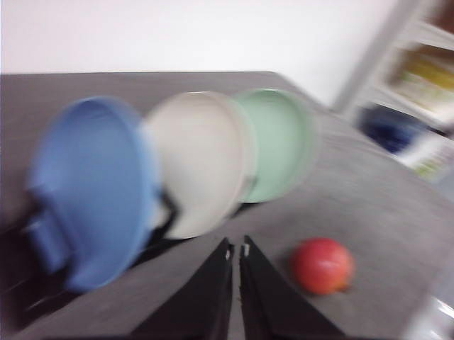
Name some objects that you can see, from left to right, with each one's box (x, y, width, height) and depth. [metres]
1. blue plate: [28, 97, 132, 195], 0.383 m
2. white plate: [144, 92, 112, 147], 0.469 m
3. green plate: [236, 89, 81, 114], 0.559 m
4. red apple: [293, 238, 62, 57], 0.447 m

